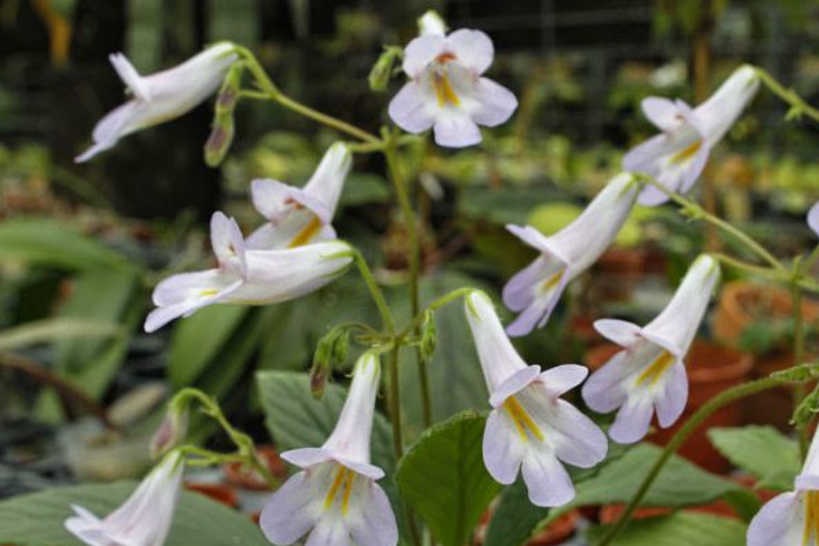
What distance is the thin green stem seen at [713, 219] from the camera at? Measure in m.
Somewhere near 0.404m.

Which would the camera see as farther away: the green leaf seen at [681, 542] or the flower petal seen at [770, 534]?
The farther one is the green leaf.

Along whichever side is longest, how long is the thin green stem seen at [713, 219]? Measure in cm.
Maybe 4.0cm.

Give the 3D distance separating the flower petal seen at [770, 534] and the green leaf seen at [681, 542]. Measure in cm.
12.0cm

